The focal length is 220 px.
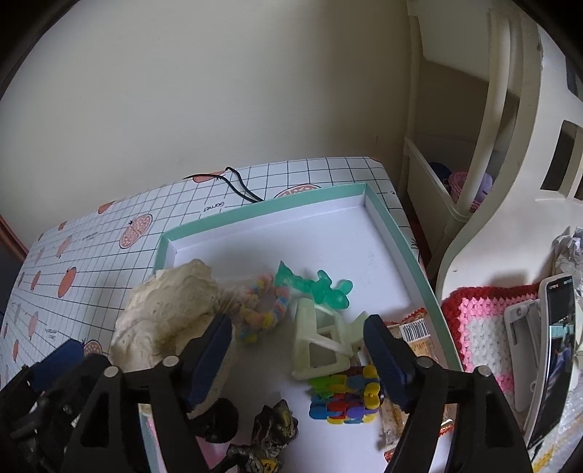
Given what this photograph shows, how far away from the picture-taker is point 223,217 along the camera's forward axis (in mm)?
223

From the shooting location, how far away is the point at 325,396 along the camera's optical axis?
0.109m

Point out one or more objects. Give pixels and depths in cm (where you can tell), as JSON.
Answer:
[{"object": "pastel bead bracelet", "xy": [261, 309]}, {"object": "box", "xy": [395, 233], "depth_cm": 17.7}]

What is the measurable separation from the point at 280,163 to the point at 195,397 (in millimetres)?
316

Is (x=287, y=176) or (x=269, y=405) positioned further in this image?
(x=287, y=176)

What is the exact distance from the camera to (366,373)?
11.0 centimetres

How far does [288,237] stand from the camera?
0.221m

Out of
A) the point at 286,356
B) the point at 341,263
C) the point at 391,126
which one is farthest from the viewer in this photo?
the point at 391,126

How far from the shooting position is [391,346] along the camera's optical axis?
77mm

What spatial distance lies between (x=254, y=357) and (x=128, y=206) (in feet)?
1.251

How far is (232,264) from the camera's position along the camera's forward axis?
8.30 inches

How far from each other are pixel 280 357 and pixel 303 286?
5.7cm

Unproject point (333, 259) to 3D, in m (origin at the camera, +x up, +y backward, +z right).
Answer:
(-0.003, -0.199, 0.035)

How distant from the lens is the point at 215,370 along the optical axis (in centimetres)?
8.1

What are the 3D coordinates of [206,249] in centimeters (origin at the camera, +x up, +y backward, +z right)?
(0.8, -22.8, -9.5)

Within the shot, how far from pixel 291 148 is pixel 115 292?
36.6 centimetres

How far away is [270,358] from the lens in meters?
0.154

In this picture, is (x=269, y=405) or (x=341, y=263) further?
(x=341, y=263)
